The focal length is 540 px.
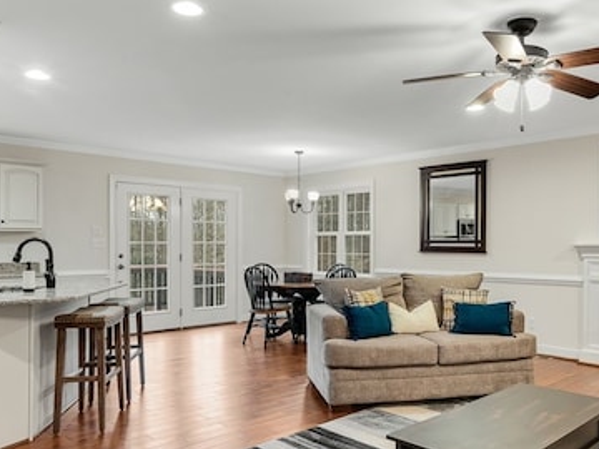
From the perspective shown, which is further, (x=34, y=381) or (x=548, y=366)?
(x=548, y=366)

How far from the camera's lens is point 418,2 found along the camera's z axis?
8.79 feet

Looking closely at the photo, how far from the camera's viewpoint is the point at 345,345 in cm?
384

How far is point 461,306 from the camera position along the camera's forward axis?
425cm

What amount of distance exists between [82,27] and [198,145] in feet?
11.4

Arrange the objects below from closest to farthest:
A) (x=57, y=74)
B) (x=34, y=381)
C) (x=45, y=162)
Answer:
(x=34, y=381) → (x=57, y=74) → (x=45, y=162)

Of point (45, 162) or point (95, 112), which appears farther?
point (45, 162)

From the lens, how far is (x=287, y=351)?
6002 mm

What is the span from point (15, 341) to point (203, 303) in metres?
4.57

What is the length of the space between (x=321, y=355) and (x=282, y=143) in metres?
3.14

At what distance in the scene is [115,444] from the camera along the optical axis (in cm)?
331

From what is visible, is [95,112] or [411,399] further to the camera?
[95,112]

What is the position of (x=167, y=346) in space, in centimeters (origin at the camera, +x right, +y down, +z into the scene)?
(-150, 142, 637)

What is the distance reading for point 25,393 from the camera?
340 cm

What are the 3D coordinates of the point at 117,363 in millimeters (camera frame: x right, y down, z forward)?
(-1346, 1049, 4179)

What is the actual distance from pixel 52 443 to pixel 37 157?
13.4 feet

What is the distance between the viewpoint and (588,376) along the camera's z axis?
4609 mm

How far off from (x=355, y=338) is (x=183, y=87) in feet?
7.65

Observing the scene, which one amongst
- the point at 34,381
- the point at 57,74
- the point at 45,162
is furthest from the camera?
the point at 45,162

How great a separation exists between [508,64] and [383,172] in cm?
460

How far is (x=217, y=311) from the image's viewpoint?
8030 millimetres

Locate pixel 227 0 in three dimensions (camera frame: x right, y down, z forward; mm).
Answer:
(-345, -1109, 2777)

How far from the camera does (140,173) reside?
733cm
